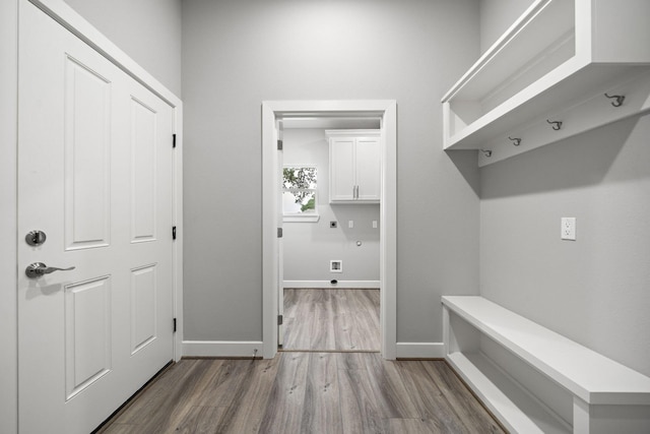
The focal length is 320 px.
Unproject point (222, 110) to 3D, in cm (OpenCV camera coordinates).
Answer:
(-80, -84, 248)

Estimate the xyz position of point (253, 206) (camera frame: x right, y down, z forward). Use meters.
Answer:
(-0.56, -0.08, 2.48)

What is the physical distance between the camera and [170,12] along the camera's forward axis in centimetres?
230

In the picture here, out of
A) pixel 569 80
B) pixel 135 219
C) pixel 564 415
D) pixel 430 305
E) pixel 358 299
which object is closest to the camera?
pixel 569 80

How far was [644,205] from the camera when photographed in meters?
1.20

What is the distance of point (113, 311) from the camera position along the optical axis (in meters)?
1.72

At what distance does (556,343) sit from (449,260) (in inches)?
38.9

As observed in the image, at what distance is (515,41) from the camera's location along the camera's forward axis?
60.6 inches

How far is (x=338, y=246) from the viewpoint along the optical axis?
16.6ft

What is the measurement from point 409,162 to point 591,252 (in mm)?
1310

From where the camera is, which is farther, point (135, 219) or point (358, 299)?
point (358, 299)

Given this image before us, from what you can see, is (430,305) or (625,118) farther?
(430,305)

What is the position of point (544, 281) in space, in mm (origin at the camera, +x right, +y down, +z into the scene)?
(1201, 350, 1723)

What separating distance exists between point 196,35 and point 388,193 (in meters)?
1.95

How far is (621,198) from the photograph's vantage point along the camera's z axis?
4.22ft

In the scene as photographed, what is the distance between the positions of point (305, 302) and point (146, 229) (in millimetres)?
2640

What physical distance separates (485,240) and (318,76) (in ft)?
5.90

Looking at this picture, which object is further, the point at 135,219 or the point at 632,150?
the point at 135,219

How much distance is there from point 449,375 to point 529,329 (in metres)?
0.75

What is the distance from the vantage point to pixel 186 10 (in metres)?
2.47

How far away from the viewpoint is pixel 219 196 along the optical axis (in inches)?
97.7

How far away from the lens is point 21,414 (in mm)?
1205

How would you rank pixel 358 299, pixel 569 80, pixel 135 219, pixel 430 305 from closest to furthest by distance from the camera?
1. pixel 569 80
2. pixel 135 219
3. pixel 430 305
4. pixel 358 299
